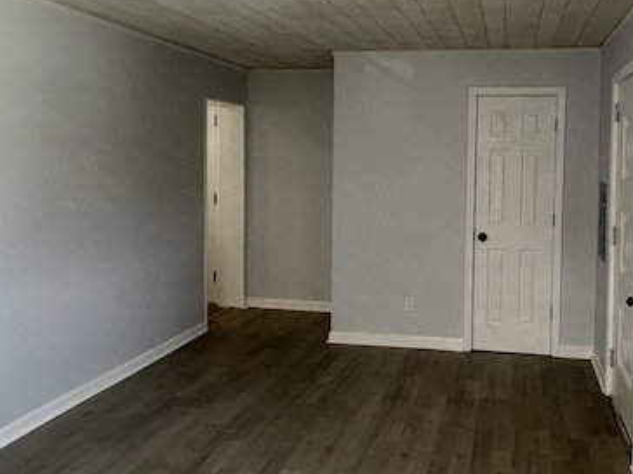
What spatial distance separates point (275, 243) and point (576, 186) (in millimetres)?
2951

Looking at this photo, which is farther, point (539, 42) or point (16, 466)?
point (539, 42)

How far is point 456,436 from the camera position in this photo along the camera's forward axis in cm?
354

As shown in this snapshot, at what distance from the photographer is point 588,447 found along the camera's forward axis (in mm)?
3340

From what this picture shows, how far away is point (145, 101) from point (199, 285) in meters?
1.68

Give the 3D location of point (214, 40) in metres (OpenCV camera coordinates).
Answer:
(-0.72, -1.41, 4.66)

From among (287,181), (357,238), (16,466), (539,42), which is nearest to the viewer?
(16,466)

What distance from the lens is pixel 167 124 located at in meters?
4.93

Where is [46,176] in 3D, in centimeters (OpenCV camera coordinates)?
(-146, -35, 376)

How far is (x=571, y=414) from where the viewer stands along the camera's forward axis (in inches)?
149

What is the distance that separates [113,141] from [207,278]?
87.6 inches

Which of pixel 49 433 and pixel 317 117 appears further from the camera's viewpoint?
pixel 317 117

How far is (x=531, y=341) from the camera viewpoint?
4.94 m

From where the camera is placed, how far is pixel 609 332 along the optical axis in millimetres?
3973

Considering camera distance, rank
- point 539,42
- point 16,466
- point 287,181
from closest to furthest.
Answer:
1. point 16,466
2. point 539,42
3. point 287,181

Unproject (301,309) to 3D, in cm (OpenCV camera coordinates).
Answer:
(-12, 70, 643)

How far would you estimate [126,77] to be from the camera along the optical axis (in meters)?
4.40

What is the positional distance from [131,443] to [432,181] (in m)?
2.75

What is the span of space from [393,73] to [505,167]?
3.75ft

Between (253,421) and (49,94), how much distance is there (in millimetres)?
2147

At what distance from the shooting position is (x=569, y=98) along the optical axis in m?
4.62

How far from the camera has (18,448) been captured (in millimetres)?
3579

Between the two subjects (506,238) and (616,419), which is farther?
(506,238)
